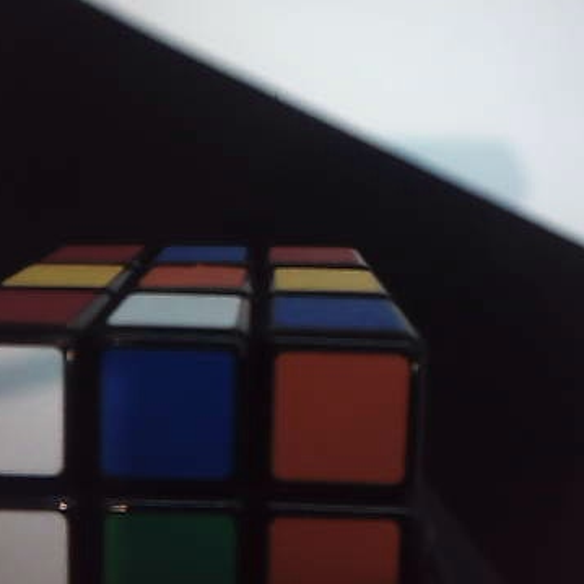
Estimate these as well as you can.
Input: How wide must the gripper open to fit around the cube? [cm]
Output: 1.5 cm
